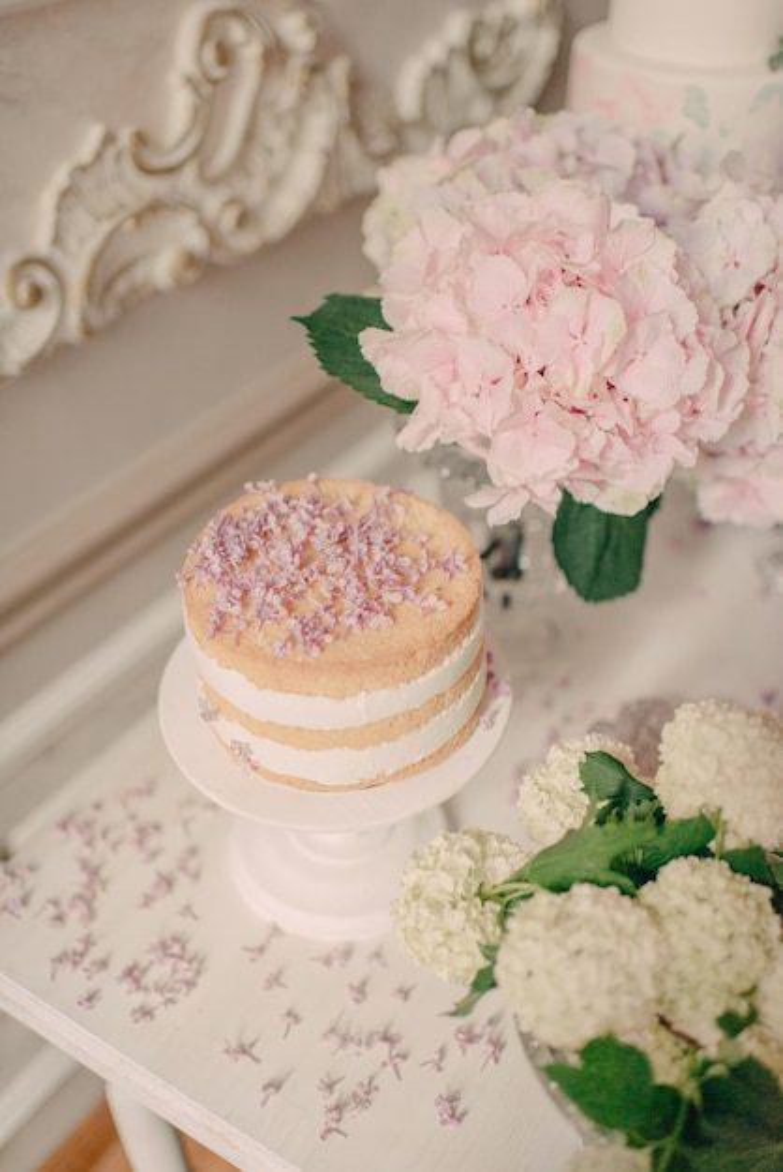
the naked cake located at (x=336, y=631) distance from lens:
920 mm
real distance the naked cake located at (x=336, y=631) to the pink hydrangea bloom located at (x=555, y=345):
200 mm
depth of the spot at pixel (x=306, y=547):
973 mm
